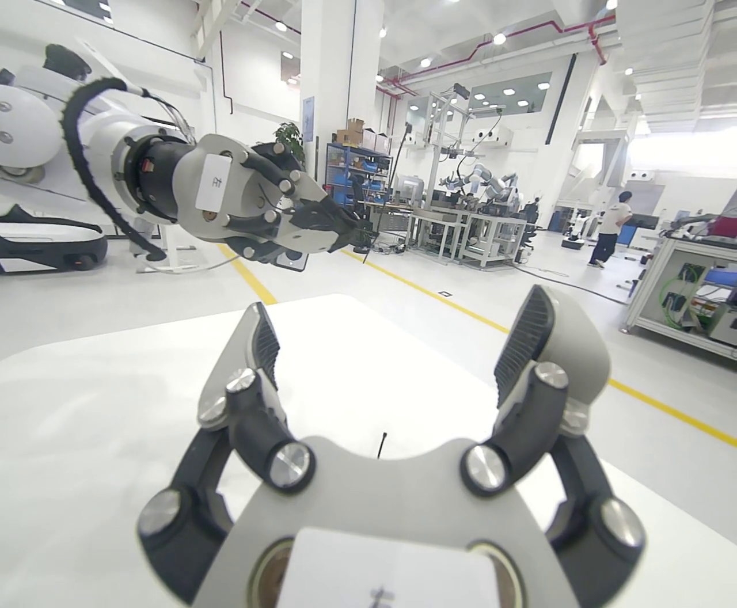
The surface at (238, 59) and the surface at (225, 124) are 1.29 m apart.
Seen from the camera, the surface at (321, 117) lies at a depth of 4.58 m.
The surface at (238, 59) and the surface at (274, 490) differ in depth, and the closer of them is the surface at (274, 490).
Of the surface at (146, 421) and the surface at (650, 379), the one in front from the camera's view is the surface at (146, 421).
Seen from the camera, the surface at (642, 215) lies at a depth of 5.20 m.
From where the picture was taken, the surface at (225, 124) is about 5.52 m away.
